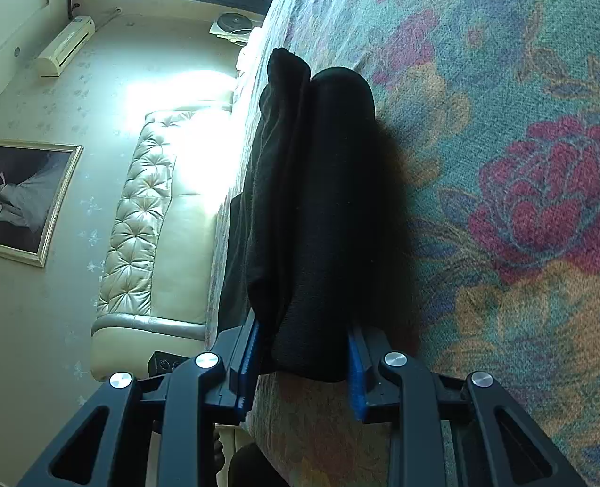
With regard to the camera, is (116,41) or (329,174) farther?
(116,41)

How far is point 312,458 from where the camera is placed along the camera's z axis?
0.196m

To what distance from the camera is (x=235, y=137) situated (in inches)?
45.46

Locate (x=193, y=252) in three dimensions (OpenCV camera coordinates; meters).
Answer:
(-0.492, 0.042, 1.272)

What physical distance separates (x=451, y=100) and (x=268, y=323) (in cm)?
12.8

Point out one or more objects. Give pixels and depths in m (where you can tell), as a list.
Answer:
- teal blanket (538, 69)
- tufted headboard (146, 211): 1.325 m
- pants (330, 211): 0.117 m
- wall air conditioner (65, 46)

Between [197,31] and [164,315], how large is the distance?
103.98 inches

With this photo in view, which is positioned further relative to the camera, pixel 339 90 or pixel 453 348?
pixel 339 90

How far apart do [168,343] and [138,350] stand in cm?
14.4

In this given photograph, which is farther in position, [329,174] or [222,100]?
[222,100]

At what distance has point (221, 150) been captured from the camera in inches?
58.36

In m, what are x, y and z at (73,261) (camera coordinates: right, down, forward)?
(-1.324, 0.119, 1.313)

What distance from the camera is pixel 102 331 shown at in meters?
1.058

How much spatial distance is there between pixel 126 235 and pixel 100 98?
135.0 cm

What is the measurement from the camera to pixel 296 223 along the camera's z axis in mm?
120

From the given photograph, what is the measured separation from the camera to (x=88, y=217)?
1.419m

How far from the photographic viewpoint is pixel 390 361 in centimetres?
8.0

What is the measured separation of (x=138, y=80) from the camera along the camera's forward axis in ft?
5.881
